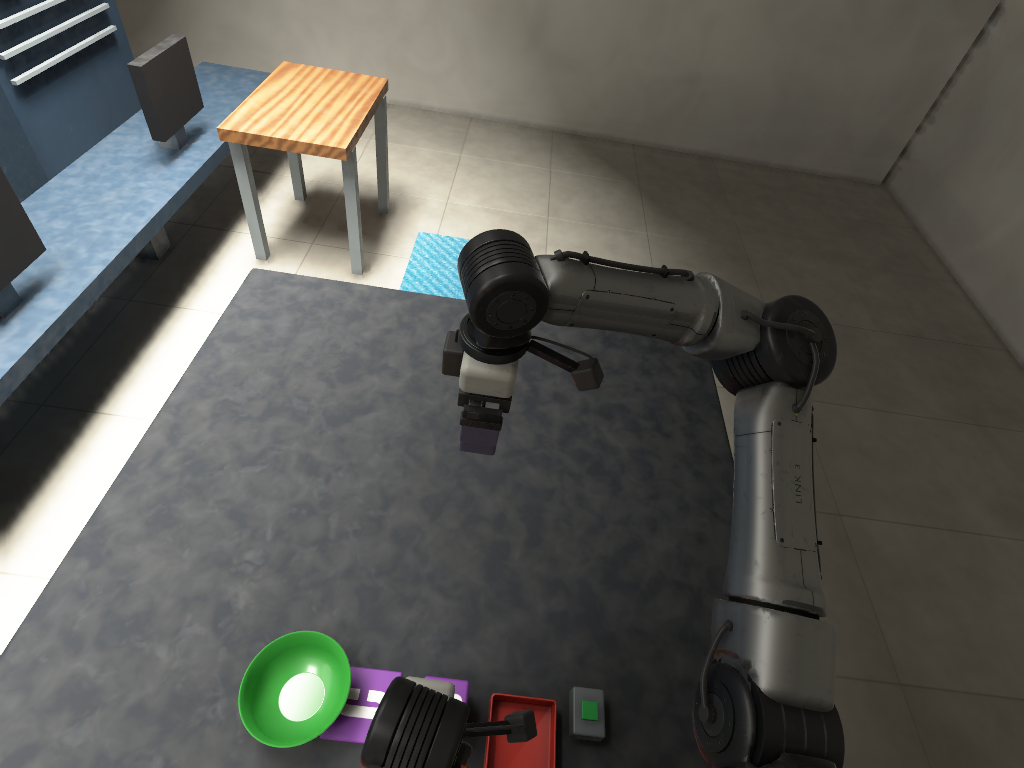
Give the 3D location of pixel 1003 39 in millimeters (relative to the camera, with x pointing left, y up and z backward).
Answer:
(-2949, 2067, -3405)

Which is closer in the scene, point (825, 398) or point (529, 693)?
point (529, 693)

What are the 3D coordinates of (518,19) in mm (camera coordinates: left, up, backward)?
(-42, 2354, -3665)

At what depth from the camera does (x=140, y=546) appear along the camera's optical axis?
3.173ft

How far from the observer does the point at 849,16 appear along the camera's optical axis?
3.521m

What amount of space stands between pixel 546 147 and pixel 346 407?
3.291m

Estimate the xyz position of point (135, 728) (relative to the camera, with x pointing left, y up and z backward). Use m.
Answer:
(0.529, -0.484, -0.797)

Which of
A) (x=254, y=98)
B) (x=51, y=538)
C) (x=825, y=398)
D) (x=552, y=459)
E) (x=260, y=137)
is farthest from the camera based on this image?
(x=825, y=398)

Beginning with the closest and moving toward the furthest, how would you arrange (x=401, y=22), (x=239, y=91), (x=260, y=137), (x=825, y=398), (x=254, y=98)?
(x=260, y=137) < (x=254, y=98) < (x=825, y=398) < (x=239, y=91) < (x=401, y=22)

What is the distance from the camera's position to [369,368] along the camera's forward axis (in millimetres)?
1306

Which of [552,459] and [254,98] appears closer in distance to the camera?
[552,459]

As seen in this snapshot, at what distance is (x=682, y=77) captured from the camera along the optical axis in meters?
3.843

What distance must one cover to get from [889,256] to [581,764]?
3819 millimetres

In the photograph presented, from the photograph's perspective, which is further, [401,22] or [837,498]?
[401,22]

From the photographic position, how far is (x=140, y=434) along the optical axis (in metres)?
2.023

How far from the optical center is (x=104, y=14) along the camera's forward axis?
2.608m

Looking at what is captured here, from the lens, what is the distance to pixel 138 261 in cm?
263.0

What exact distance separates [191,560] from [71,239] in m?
1.596

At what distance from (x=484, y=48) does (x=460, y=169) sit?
92.0cm

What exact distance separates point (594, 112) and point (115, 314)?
3.252 metres

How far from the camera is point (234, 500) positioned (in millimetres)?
1046

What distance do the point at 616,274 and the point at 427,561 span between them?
687 millimetres

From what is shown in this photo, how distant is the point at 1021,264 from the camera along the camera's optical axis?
3.073 metres
